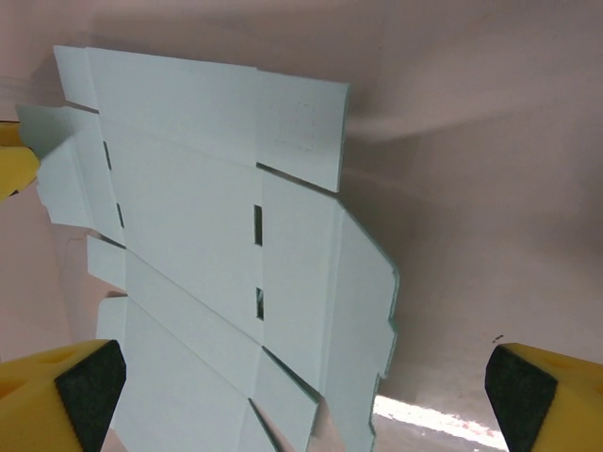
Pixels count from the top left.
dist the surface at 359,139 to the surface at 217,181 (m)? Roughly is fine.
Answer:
About 0.07 metres apart.
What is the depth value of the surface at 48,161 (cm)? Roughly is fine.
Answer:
28 centimetres, roughly.
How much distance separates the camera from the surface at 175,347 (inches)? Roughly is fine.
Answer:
Looks like 10 inches.
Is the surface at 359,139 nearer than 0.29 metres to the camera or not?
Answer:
Yes.
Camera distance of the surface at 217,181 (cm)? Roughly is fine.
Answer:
The surface at 217,181 sits about 18 centimetres away.
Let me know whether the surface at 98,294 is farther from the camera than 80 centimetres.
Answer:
No.
